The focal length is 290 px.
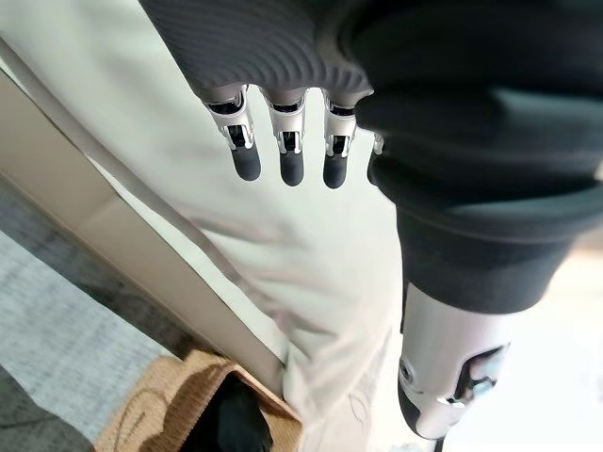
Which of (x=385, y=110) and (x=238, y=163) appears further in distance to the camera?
(x=238, y=163)

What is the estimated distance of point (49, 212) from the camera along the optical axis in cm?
34.4

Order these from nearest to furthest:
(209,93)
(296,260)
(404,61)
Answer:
1. (404,61)
2. (209,93)
3. (296,260)

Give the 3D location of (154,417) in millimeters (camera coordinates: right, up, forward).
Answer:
(-249, -279, 468)

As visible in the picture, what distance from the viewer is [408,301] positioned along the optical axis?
68mm

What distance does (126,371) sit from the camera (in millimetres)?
576

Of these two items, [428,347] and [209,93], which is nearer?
[428,347]

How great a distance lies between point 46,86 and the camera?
0.29 meters

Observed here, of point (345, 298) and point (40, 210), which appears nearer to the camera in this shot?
point (40, 210)

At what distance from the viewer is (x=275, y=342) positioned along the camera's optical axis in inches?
21.82

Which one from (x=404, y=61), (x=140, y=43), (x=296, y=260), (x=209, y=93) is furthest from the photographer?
(x=296, y=260)

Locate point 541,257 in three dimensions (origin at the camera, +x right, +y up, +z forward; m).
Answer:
(0.038, -0.002, 0.048)

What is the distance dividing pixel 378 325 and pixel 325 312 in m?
0.12

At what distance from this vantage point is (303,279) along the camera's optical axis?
0.44 metres

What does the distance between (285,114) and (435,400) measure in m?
0.11

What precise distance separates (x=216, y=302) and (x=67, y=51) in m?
0.35

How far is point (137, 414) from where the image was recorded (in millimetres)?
501

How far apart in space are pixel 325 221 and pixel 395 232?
15.8 cm

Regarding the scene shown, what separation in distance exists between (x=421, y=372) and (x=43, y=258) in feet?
2.09

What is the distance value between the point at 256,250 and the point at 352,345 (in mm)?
262

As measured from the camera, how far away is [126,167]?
0.34 m

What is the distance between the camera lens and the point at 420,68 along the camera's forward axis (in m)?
0.05

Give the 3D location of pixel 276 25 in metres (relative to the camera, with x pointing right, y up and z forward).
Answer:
(-0.007, 0.046, 0.062)
